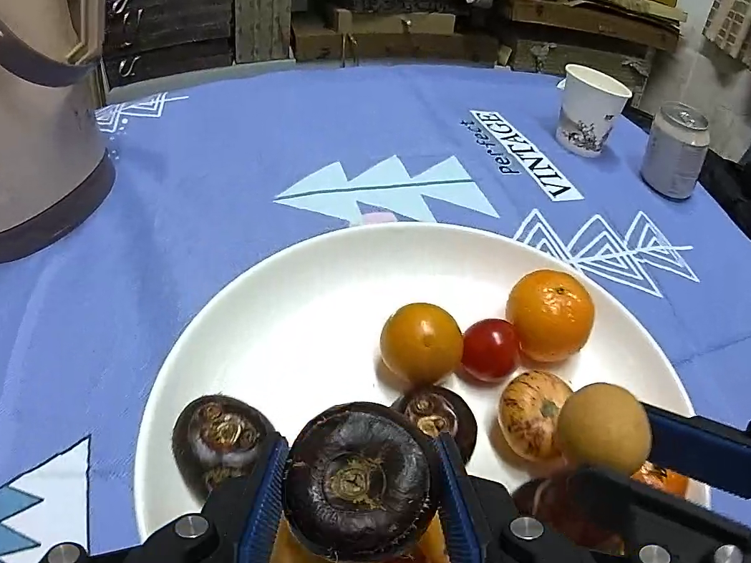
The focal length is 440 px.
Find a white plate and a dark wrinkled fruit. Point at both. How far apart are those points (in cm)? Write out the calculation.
White plate: at (288, 340), depth ≈ 22.0 cm
Dark wrinkled fruit: at (360, 470), depth ≈ 10.5 cm
Offset across the image ≈ 4.7 cm
Depth offset = 22.0 − 10.5 = 11.5 cm
Distance = √(offset across the image² + depth offset²) = √(4.7² + 11.5²) = 12.4 cm
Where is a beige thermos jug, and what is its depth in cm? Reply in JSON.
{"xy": [34, 50], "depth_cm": 17.6}
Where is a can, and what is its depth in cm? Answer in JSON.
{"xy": [679, 137], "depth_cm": 30.7}
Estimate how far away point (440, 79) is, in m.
0.487
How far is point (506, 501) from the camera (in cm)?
8.8
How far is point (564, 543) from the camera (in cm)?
7.0
